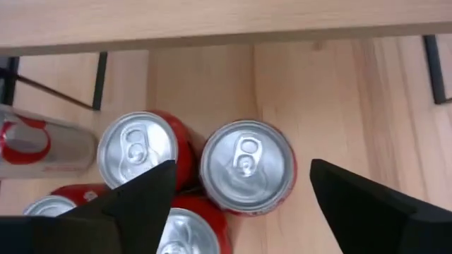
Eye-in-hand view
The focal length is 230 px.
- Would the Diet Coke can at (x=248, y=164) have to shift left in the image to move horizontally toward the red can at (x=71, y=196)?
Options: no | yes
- yes
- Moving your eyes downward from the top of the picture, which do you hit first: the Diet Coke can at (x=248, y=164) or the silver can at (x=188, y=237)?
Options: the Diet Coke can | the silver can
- the Diet Coke can
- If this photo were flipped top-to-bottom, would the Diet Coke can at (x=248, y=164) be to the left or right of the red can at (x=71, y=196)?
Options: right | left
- right
